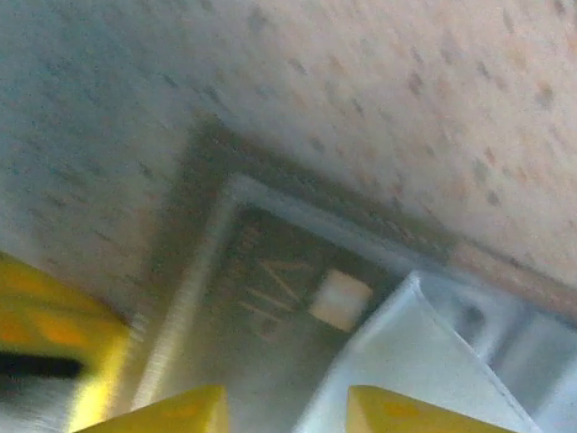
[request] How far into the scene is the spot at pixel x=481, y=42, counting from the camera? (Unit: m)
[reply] 0.094 m
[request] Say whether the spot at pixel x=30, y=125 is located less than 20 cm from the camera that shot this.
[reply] yes
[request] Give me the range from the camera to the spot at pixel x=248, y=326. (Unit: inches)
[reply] 4.4 in
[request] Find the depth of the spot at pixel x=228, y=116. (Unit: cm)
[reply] 10.5 cm
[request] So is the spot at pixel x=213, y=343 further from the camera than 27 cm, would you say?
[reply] no
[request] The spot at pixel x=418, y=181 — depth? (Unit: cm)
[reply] 10.0 cm
